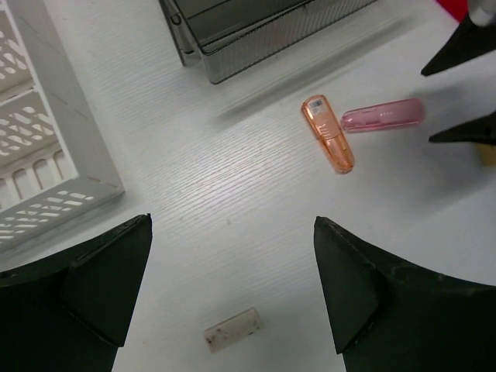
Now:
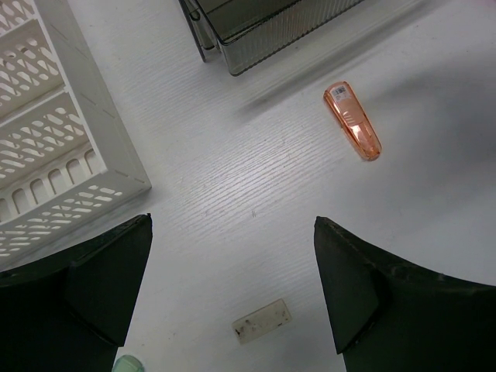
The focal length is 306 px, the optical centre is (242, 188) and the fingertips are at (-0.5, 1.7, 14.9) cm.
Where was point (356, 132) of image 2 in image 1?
[331, 145]
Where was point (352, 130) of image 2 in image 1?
[327, 143]
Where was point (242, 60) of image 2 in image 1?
[222, 68]
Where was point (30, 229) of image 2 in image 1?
out of view
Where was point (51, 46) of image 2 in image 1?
[19, 38]
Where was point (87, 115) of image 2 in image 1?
[58, 117]
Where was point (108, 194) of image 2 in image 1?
[78, 199]
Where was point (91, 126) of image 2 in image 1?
[61, 129]
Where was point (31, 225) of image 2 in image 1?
out of view
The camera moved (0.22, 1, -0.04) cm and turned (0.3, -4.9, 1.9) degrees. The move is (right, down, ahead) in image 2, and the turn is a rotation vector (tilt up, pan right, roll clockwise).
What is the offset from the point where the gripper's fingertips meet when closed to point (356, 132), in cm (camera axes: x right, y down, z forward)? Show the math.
In image 1: (331, 145)
Lens distortion: small
With the camera's turn undone = (331, 145) rotated by (-0.3, 4.9, -1.9) degrees = (359, 142)
Parallax in y = 142 - 132 = 10 px
Pixels from centre = 142 - 188 = -46 px
Depth = (focal length · move down - pixels from centre · move ahead) / parallax = (306 · 1 - (-46) · (-0.04)) / 10 = (306 - 1.84) / 10 = 304.16 / 10 = 30.4 cm
Right of the camera ≈ 11.5 cm
Down from the camera ≈ -5.6 cm
Offset = (right, down, depth) - fingertips = (11.5, -5.6, 30.4) - (-0.5, 1.7, 14.9) = (12.0, -7.3, 15.5) cm
Is that point where the fingertips would close? no
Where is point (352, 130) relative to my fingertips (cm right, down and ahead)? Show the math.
In image 1: (327, 143)
Lens distortion: small
With the camera's turn undone = (327, 143) rotated by (-0.3, 4.9, -1.9) degrees = (354, 140)
Parallax in y = 140 - 130 = 10 px
Pixels from centre = 140 - 188 = -48 px
Depth = (focal length · move down - pixels from centre · move ahead) / parallax = (306 · 1 - (-48) · (-0.04)) / 10 = (306 - 1.92) / 10 = 304.08 / 10 = 30.4 cm
Right of the camera = (x - centre x) · depth / focal length = (352 - 242) · 30.4 / 306 = 10.9 cm
Down from the camera = (y - centre y) · depth / focal length = (130 - 188) · 30.4 / 306 = -5.8 cm
Offset = (right, down, depth) - fingertips = (10.9, -5.8, 30.4) - (-0.5, 1.7, 14.9) = (11.4, -7.5, 15.5) cm
Is that point where the fingertips would close? no
